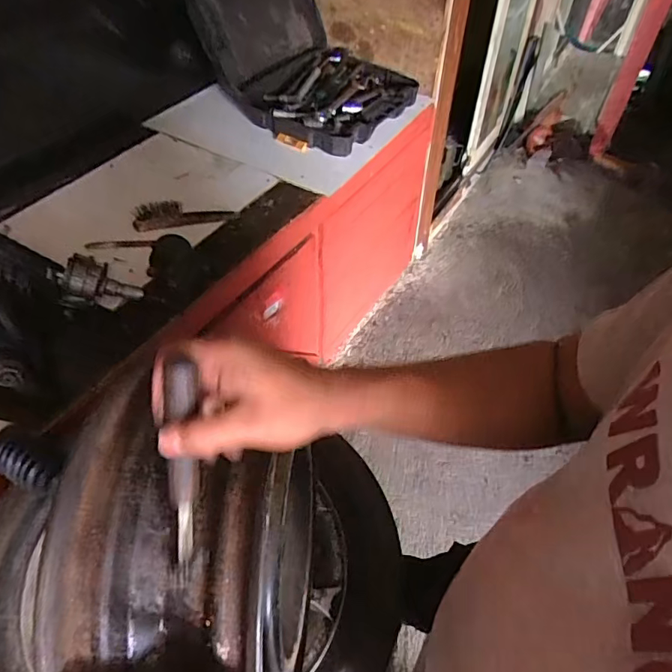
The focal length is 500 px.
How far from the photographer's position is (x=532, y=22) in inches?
91.03

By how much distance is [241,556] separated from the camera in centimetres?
36.5

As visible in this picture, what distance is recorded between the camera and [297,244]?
1.197 metres

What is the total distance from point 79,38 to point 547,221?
71.67 inches

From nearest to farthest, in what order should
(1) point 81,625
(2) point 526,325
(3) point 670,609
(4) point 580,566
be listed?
(3) point 670,609 → (4) point 580,566 → (1) point 81,625 → (2) point 526,325

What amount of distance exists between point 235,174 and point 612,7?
1.990 m

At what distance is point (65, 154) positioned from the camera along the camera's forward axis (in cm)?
124.8

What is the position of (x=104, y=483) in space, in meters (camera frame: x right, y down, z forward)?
(-0.173, 0.113, 0.388)

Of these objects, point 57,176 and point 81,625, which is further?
point 57,176

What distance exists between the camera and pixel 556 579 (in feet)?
0.864

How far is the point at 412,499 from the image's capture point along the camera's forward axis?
140.2 cm

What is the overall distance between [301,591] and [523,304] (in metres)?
1.582

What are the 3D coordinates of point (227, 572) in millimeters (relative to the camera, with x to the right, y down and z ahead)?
(-78, 172, 359)

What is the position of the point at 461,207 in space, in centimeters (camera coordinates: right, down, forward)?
(57.2, -56.9, 226.9)

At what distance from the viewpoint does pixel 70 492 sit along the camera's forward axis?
0.383 metres

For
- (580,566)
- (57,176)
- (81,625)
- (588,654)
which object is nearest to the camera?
(588,654)

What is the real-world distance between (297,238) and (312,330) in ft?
1.173

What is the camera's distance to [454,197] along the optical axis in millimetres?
2247

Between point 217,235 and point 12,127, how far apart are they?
1.506ft

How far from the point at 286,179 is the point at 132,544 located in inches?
40.32

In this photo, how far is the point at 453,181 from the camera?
221.5 centimetres

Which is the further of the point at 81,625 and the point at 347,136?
the point at 347,136

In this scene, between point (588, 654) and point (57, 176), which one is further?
point (57, 176)
